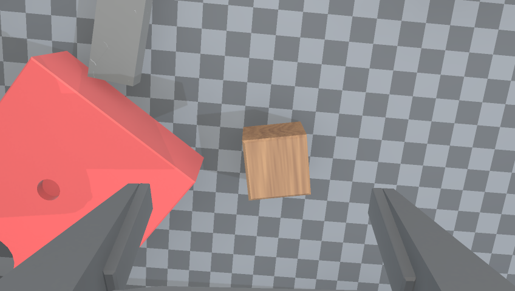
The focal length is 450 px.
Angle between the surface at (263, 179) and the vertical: 90 degrees
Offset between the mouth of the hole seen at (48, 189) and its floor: 4 millimetres
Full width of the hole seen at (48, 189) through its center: 7 millimetres
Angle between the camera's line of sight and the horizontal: 74 degrees
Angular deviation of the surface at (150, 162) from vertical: 90 degrees
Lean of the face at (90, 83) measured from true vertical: 0 degrees
